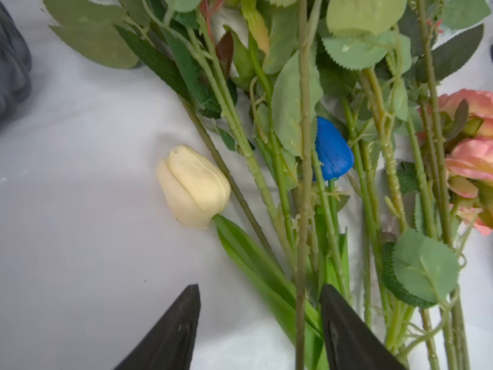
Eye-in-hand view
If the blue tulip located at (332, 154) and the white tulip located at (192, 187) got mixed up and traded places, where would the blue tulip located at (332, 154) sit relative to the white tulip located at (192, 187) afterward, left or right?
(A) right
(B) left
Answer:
B
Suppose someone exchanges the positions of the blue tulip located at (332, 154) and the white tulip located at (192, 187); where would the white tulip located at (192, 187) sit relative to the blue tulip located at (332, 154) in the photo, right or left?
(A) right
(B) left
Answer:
A
